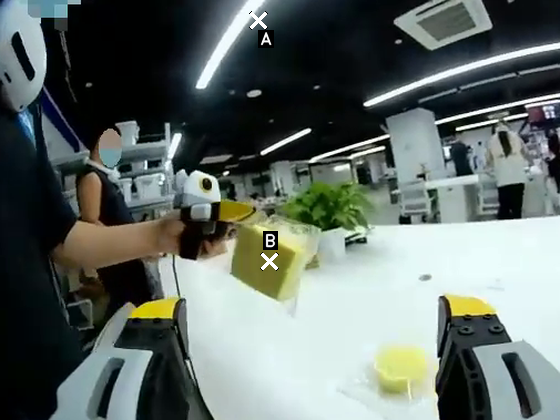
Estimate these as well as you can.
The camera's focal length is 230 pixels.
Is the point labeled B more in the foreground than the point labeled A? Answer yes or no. yes
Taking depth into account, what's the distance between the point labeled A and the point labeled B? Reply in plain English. Looks like 272 cm.
